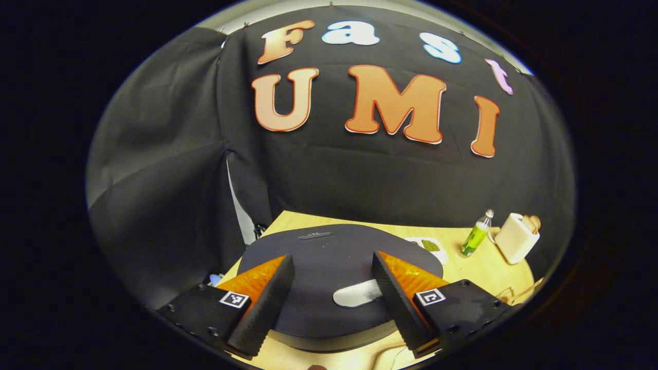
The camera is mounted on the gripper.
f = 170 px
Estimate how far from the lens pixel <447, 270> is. 34.0 centimeters
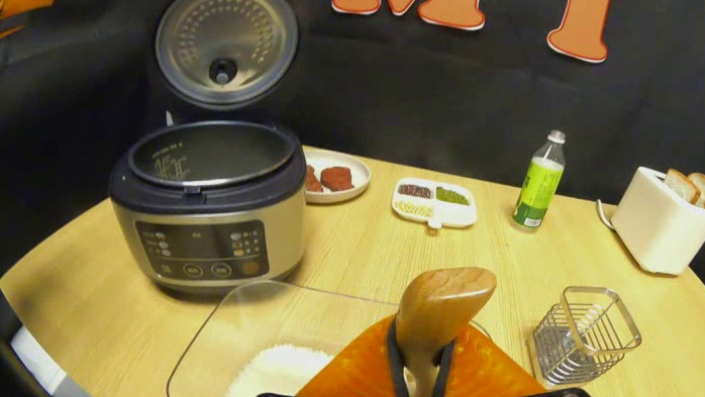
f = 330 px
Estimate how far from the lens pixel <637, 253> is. 40.7 centimeters
